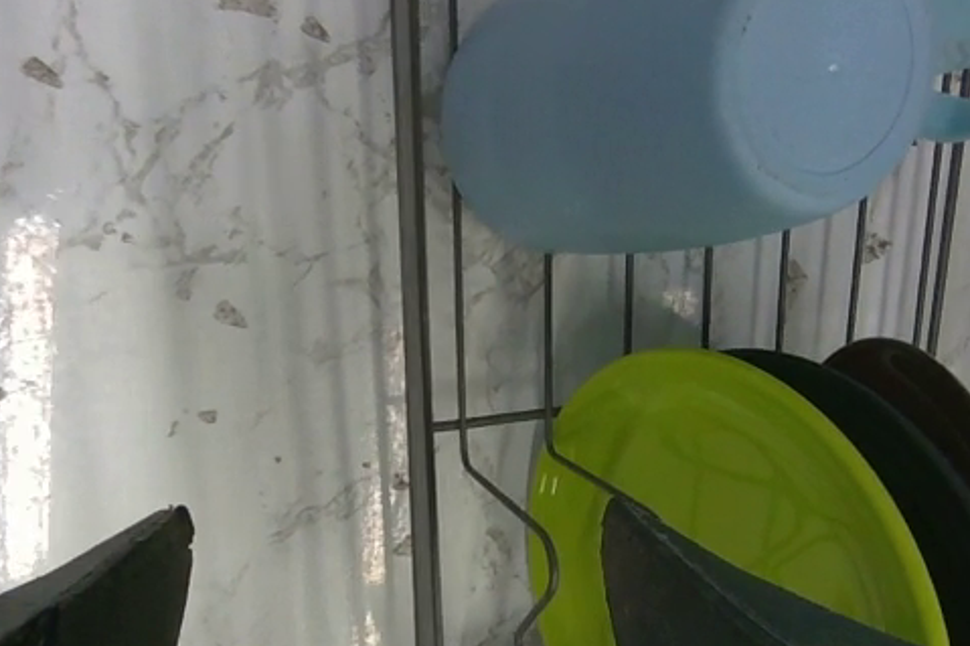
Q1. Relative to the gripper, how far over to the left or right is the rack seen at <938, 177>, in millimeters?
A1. right: 213

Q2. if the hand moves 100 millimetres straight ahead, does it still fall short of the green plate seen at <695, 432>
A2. no

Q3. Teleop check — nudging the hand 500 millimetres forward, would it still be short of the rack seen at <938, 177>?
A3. no

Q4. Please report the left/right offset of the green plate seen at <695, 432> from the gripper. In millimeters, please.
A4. right: 80

